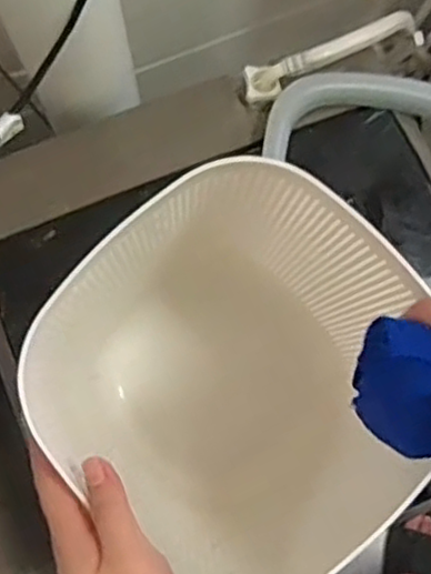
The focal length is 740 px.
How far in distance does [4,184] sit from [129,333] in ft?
0.717

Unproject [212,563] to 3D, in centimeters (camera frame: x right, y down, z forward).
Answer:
(-0.2, 18.1, 47.9)

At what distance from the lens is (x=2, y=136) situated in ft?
2.148

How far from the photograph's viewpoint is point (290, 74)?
0.749 meters

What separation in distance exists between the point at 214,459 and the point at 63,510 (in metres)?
0.310

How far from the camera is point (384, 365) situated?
1.334 feet

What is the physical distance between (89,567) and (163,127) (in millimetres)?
501

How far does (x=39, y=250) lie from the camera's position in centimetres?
71.9

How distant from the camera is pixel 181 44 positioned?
3.439 ft

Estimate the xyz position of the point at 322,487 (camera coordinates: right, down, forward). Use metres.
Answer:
(0.102, 0.193, 0.706)

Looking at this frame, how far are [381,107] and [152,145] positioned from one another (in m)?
0.236

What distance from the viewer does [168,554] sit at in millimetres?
474

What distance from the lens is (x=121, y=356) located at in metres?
0.674

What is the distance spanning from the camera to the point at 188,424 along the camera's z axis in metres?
0.701

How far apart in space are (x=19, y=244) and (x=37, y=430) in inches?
13.42

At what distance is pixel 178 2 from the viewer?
3.326 ft

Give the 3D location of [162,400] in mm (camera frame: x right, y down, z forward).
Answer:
(-50, 107, 694)

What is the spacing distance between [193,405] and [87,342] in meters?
0.131
